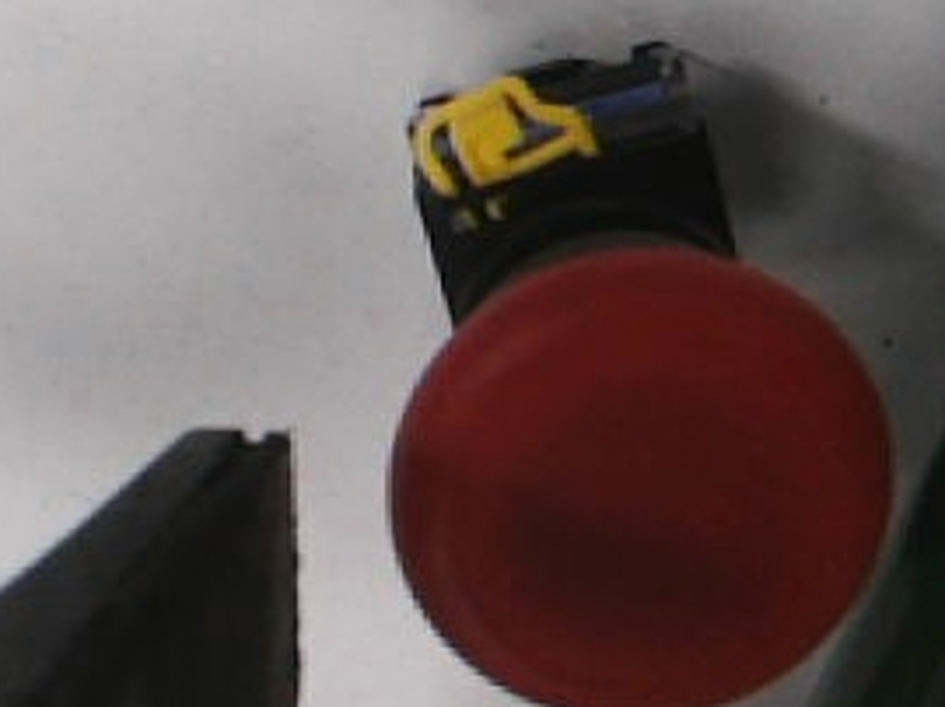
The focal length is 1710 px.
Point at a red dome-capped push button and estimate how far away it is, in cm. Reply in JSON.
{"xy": [638, 488], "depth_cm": 12.8}
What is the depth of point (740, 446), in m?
0.128
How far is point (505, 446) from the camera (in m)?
0.127
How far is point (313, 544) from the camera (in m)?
0.209
